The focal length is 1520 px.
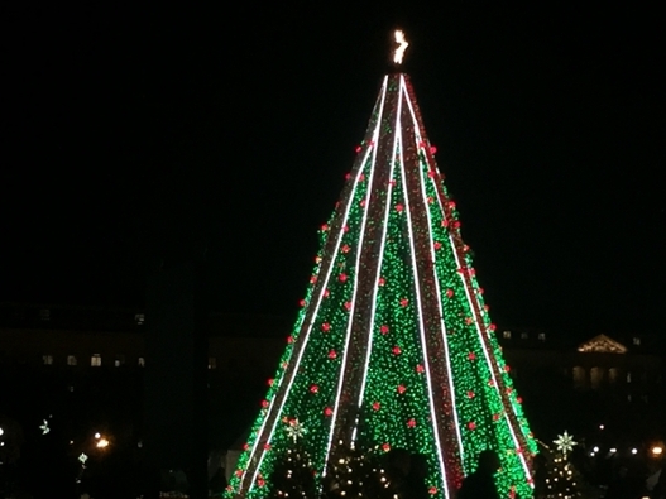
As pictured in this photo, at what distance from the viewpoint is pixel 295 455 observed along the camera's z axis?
21.5 m

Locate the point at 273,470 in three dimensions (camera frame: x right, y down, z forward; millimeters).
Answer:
(-861, 3207, 22086)

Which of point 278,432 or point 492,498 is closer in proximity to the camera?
point 492,498

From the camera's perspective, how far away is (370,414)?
2270 cm

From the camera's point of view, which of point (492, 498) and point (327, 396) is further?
point (327, 396)

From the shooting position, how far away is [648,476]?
34.8m

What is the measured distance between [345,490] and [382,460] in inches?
20.5

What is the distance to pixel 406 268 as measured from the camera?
2335cm

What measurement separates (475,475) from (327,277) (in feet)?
32.3

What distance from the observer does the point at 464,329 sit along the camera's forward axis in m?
23.5

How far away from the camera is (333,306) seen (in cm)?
2366

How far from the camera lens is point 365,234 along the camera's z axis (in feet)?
76.8

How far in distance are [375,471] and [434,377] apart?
1202 cm

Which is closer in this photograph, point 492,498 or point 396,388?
point 492,498

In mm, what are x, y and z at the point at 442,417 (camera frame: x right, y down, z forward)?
(1666, 2549, 23002)

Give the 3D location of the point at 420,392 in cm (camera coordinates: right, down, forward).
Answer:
(132, 216, 2297)

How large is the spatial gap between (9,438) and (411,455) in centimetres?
4868

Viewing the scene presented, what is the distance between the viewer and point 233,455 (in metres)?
28.5

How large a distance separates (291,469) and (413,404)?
3.10 metres

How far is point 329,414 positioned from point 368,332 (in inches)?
54.7

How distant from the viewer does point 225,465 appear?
97.2ft
